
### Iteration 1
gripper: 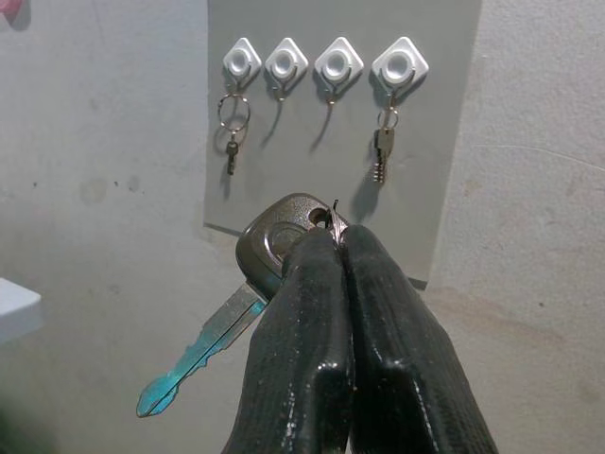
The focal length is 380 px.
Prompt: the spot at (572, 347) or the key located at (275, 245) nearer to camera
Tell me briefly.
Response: The nearer one is the key located at (275, 245).

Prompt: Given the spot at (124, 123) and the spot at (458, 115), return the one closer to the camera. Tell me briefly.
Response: I'd say the spot at (458, 115).

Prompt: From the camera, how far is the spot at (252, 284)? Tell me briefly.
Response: Around 109 millimetres.


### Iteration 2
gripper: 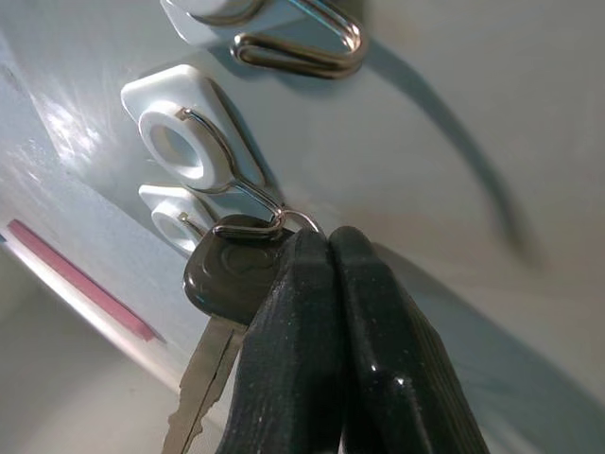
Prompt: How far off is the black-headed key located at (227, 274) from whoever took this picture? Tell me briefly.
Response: Roughly 109 millimetres from the viewpoint.

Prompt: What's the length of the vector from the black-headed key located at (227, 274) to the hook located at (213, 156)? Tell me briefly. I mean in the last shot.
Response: Approximately 34 millimetres.

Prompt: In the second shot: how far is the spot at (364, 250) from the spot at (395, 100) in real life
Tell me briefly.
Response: Somewhere around 31 millimetres.

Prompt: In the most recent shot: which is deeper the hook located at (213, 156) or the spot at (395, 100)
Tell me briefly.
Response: The hook located at (213, 156) is the farther one.

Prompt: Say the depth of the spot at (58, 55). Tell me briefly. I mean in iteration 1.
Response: That's 590 millimetres.

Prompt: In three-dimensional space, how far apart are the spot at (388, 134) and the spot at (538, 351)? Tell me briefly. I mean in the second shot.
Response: roughly 72 millimetres

